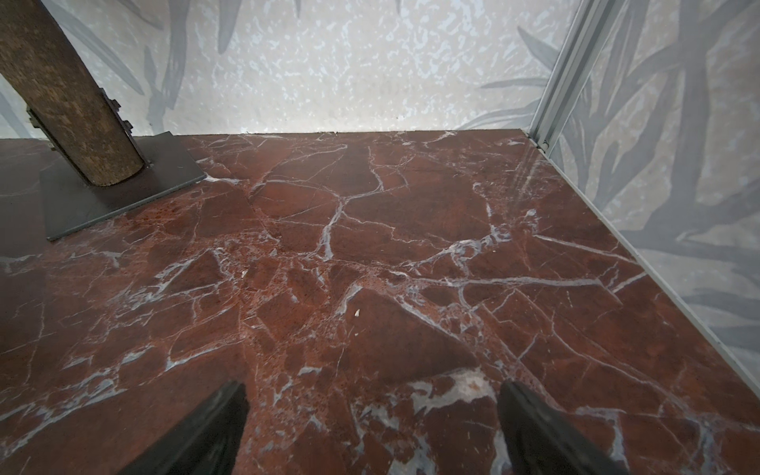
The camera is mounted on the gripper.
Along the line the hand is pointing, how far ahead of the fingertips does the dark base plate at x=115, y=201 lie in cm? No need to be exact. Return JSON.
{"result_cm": 21}
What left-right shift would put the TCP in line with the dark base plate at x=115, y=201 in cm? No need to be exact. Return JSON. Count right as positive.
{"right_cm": -27}
